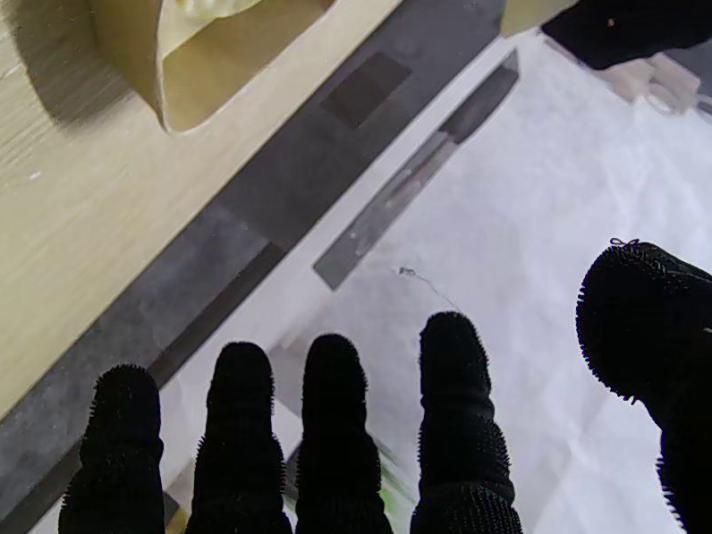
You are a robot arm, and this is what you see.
Which one is more in the foreground, the spot at pixel 309,296 or the spot at pixel 385,38?
the spot at pixel 309,296
Which one is more in the foreground, the spot at pixel 535,173 or the spot at pixel 132,235?
the spot at pixel 132,235
Where along the depth axis is the spot at pixel 602,164, counting from the camera? No need to be exact. Write numbers in words.
six hundred eleven millimetres
Given 1300 millimetres, is the spot at pixel 384,107 nearer the camera than that?
yes
How far away from the viewer does the spot at pixel 479,29 sit? No need to be exact. Write numbers in words.
six hundred forty-one millimetres
Measure the spot at pixel 132,235 to the spot at pixel 309,296, straight line. No need to be exact. Write numbers in words.
one hundred sixty-eight millimetres
Please determine how far apart the spot at pixel 479,29 and the spot at pixel 535,173 are. No need to be exact. Write numbers in words.
two hundred twelve millimetres
